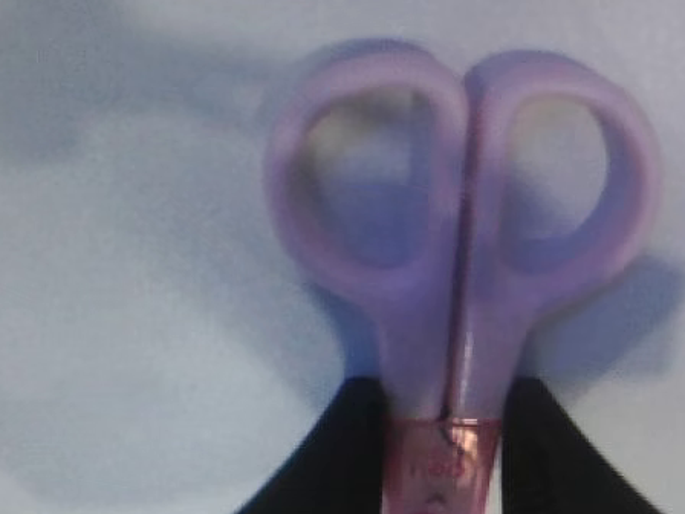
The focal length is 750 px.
For the TCP to aim directly at the pink plastic-handled scissors at (453,312), the required in-plane correction is 1 mm to the right and 25 mm up.
